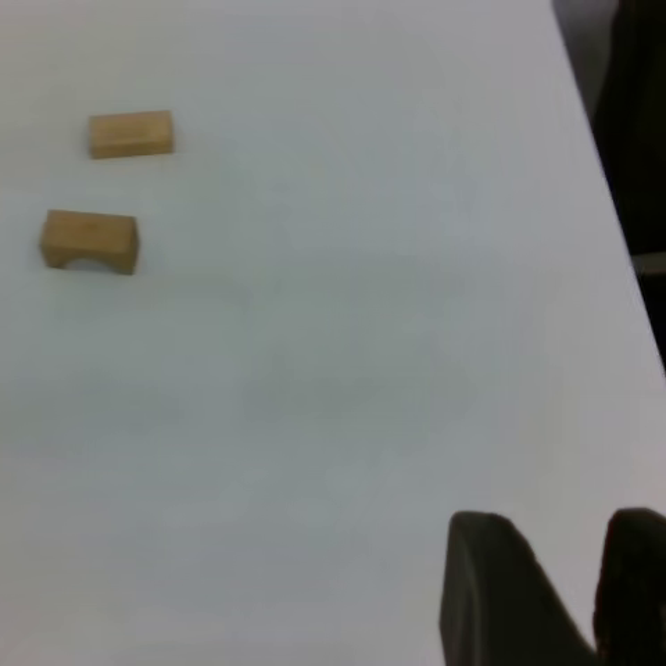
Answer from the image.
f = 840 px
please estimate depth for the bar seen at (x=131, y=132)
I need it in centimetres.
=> 61.9 centimetres.
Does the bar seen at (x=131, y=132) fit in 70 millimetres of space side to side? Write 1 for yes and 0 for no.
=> 1
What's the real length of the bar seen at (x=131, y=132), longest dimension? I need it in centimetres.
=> About 6.1 centimetres, I think.
